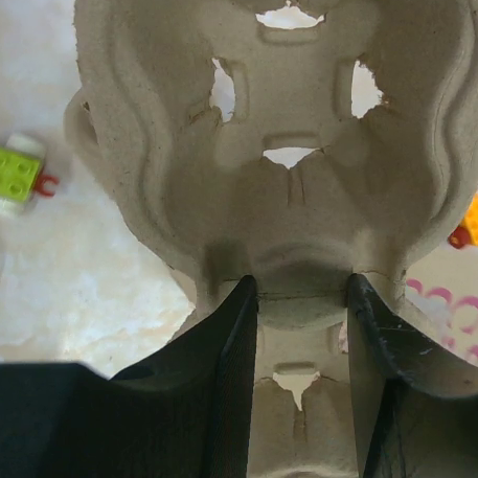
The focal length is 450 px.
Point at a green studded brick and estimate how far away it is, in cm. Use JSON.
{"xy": [8, 175], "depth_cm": 32.2}
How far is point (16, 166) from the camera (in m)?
0.32
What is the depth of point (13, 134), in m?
0.35
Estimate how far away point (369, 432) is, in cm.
8.5
